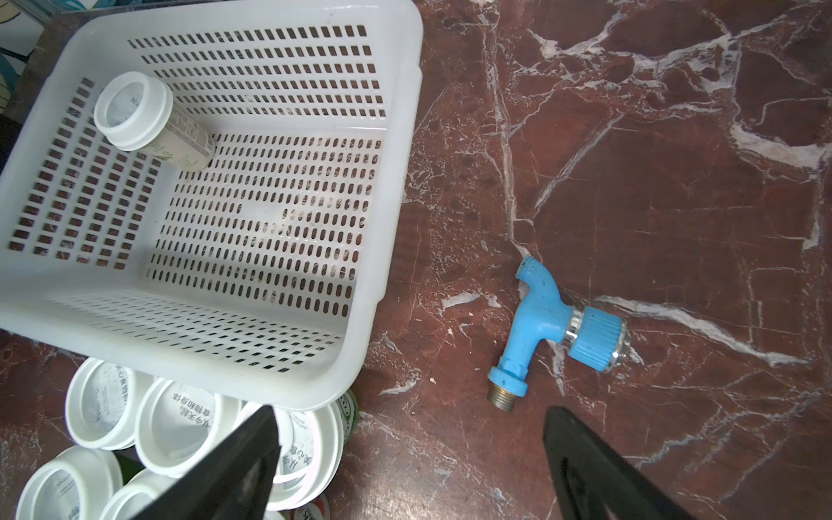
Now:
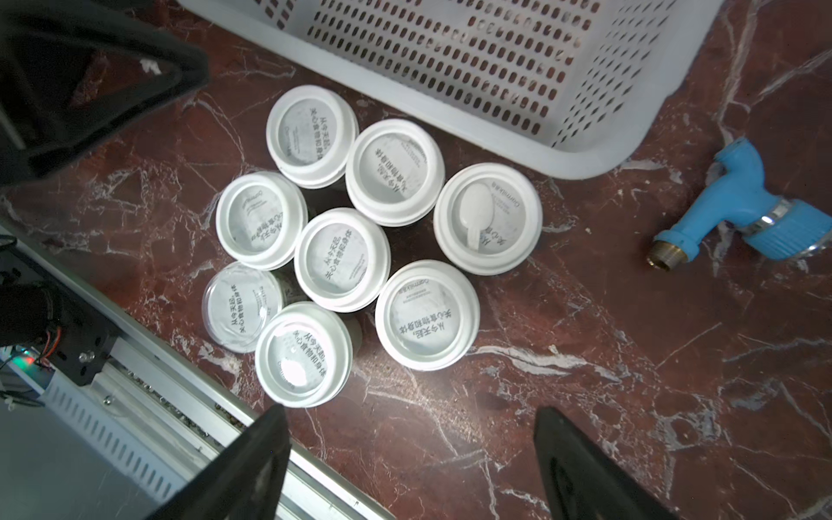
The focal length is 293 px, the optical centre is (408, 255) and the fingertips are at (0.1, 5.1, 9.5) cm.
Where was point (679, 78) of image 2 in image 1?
[379, 286]
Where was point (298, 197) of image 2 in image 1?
[108, 466]
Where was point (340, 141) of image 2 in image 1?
[132, 401]
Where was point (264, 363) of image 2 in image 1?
out of view
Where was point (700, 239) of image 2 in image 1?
[526, 367]
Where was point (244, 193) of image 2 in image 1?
[52, 479]
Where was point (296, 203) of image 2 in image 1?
[101, 477]
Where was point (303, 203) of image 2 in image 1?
[116, 469]
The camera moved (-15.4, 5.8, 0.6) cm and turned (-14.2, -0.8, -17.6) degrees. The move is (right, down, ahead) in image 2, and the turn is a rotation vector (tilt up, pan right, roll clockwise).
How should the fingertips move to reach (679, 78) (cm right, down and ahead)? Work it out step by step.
Match in image 1: (379, 286)
Lens distortion: small
With the camera's turn undone = (379, 286) rotated by (14.2, 0.8, 17.6) degrees = (386, 204)
Shift in x = 386 − 679 = -293 px
Pixels from centre = 386 − 408 = -22 px
Depth = (focal length × move right − pixels from centre × move ahead) ÷ shift = (293 × (-15.4) − (-22) × 0.6) ÷ (-293) = (-4512.2 − (-13.2)) ÷ (-293) = -4499 ÷ (-293) = 15.4 cm
Right of the camera ≈ 14.3 cm
Down from the camera ≈ -8.7 cm
From the fingertips = (right, down, depth) − fingertips = (14.3, -8.7, 15.4) − (0.1, 5.1, 9.5) = (14.2, -13.8, 5.9) cm
Is that point where the fingertips would close? no
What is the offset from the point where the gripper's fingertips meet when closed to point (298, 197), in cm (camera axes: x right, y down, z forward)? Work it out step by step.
Match in image 1: (108, 466)
Lens distortion: small
With the camera's turn undone = (108, 466) rotated by (14.2, 0.8, 17.6) degrees = (110, 286)
Shift in x = 110 − 298 = -188 px
Pixels from centre = 110 − 408 = -298 px
Depth = (focal length × move right − pixels from centre × move ahead) ÷ shift = (293 × (-15.4) − (-298) × 0.6) ÷ (-188) = (-4512.2 − (-178.8)) ÷ (-188) = -4333.4 ÷ (-188) = 23.0 cm
Right of the camera ≈ -8.7 cm
Down from the camera ≈ -4.2 cm
From the fingertips = (right, down, depth) − fingertips = (-8.7, -4.2, 23.0) − (0.1, 5.1, 9.5) = (-8.8, -9.3, 13.5) cm
Is that point where the fingertips would close? no
